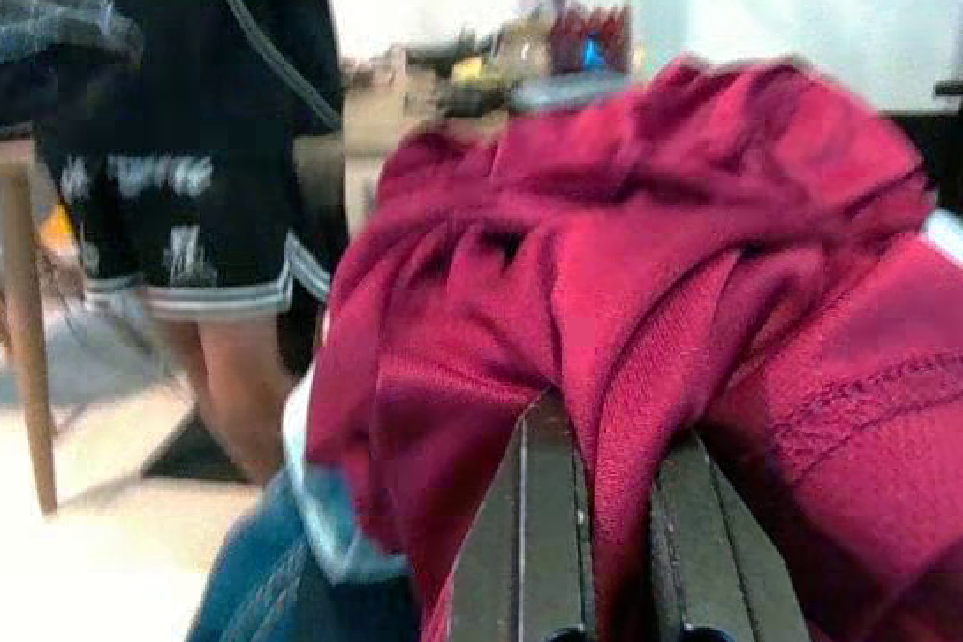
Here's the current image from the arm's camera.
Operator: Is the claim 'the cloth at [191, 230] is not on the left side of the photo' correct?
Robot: no
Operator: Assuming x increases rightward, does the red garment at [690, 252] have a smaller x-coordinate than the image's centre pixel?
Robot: no
